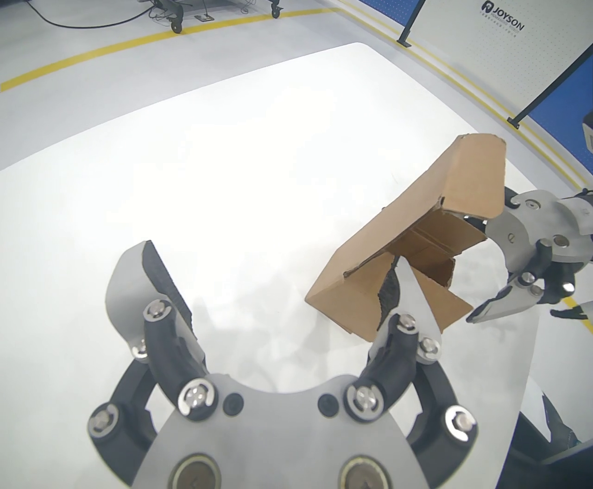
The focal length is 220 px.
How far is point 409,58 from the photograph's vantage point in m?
2.051

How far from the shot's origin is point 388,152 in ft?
1.176

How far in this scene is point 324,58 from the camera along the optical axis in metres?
0.432

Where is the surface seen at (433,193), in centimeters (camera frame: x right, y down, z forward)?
(7.1, -2.6, 10.2)

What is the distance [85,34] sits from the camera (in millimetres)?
1236

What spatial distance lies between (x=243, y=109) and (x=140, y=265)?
311 millimetres

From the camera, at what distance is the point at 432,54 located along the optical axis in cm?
209.4

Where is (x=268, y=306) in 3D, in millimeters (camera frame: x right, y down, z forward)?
(-14, 56, 215)

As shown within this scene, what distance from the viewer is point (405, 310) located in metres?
0.086

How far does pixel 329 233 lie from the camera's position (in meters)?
0.266

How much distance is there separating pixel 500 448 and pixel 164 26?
238.8 cm

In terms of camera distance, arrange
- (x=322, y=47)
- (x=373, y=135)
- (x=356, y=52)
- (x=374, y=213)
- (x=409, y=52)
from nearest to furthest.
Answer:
(x=374, y=213)
(x=373, y=135)
(x=356, y=52)
(x=322, y=47)
(x=409, y=52)

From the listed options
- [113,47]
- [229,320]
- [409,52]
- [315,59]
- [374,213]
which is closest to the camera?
[229,320]

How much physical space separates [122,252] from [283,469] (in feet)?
0.722

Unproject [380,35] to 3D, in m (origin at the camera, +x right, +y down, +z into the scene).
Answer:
(1.001, -2.203, 2.142)

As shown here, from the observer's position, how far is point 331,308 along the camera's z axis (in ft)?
0.667

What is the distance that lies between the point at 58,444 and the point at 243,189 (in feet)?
0.891

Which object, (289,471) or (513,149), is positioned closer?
(289,471)

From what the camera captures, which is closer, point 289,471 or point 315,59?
point 289,471

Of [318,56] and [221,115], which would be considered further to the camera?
[318,56]

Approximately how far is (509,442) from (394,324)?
319 mm

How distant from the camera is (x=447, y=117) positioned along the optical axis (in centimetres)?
46.2

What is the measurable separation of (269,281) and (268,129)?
21.9 cm
